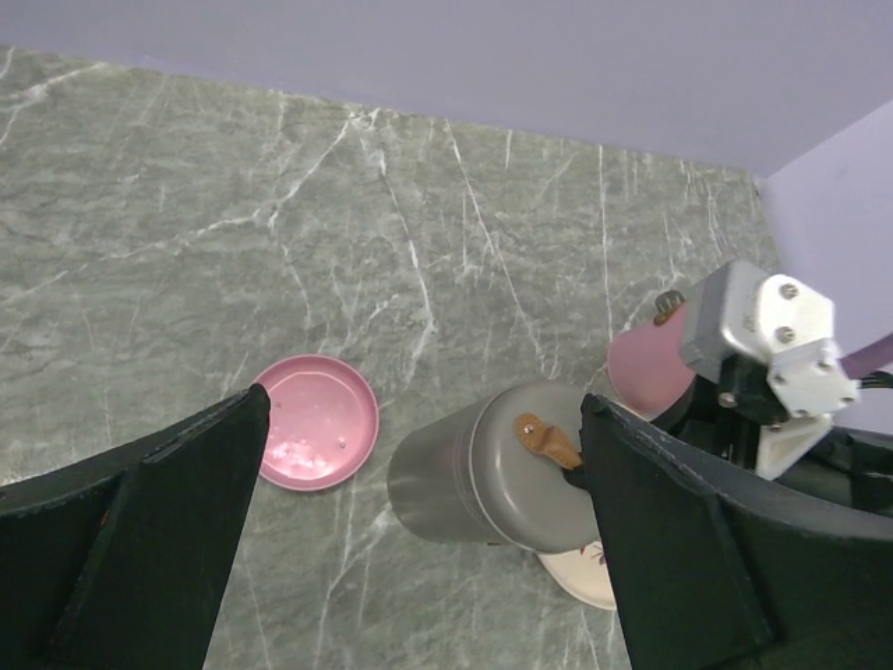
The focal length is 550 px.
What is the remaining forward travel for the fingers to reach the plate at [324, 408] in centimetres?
17.1 cm
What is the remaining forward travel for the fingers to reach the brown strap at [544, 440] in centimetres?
8.1 cm
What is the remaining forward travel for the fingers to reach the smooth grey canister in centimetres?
7.2 cm
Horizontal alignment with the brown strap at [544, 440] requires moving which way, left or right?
Right
